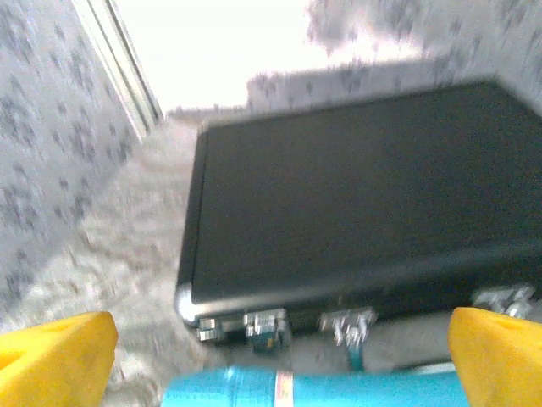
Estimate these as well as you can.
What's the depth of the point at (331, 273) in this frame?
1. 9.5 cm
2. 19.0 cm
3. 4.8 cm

2. 19.0 cm

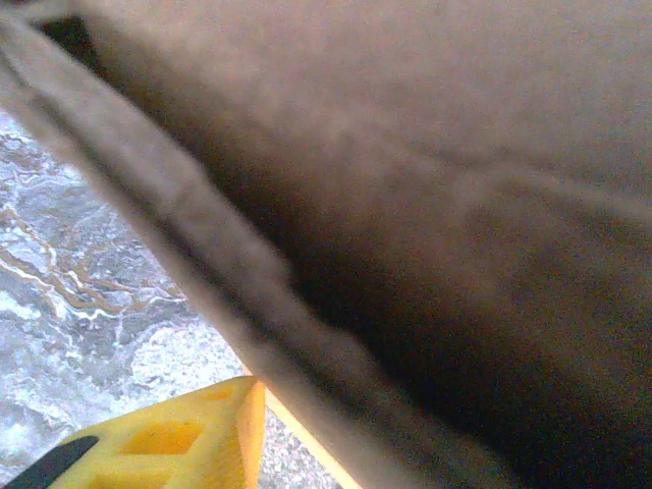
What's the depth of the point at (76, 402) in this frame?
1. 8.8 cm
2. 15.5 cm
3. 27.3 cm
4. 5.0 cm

2. 15.5 cm

